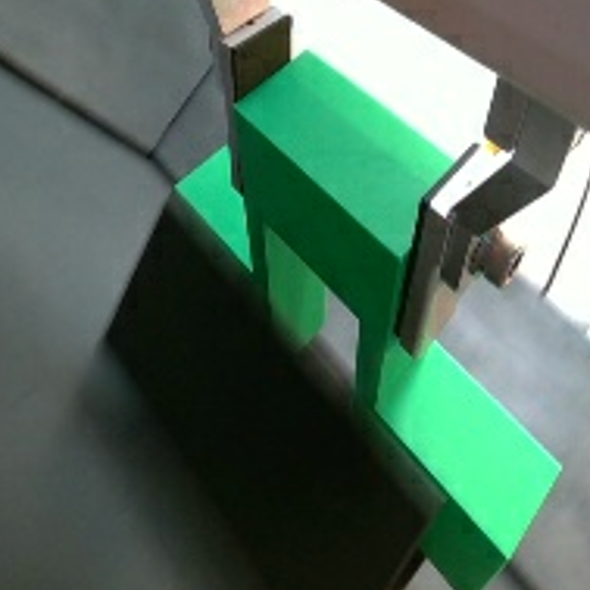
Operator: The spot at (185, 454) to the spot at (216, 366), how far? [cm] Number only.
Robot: 2.4
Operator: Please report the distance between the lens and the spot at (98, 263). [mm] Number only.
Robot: 230
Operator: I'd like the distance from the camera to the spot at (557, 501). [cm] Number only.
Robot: 33.6
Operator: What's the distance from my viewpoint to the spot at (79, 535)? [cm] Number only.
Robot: 10.8
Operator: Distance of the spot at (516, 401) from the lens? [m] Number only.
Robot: 0.378
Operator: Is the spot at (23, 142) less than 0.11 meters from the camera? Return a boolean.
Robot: false
